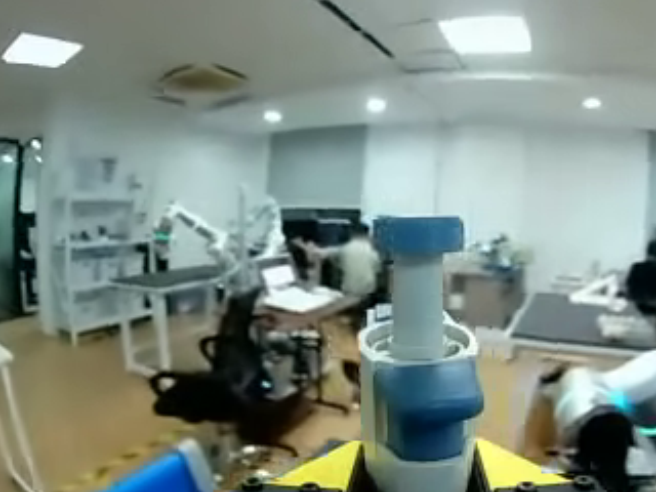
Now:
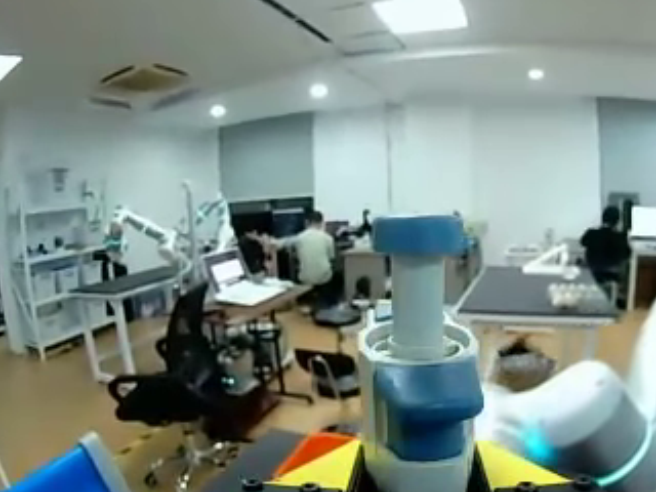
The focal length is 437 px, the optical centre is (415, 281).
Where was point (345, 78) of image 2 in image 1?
[403, 95]
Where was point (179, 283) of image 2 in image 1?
[224, 284]
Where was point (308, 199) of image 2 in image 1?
[355, 211]
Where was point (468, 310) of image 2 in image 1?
[517, 335]
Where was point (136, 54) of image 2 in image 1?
[196, 53]
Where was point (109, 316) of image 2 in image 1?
[146, 309]
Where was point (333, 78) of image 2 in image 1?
[391, 94]
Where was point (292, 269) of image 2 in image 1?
[334, 279]
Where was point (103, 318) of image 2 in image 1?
[140, 310]
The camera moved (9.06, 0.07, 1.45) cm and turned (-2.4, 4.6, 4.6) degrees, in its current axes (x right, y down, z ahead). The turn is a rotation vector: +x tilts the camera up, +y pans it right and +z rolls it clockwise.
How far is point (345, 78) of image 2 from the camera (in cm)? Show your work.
Same point in image 1: (403, 95)
Lens distortion: too large to triangulate
Depth ≈ 408.9 cm
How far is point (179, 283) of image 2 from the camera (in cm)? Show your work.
Same point in image 1: (224, 284)
Lens distortion: too large to triangulate
Depth ≈ 274.4 cm
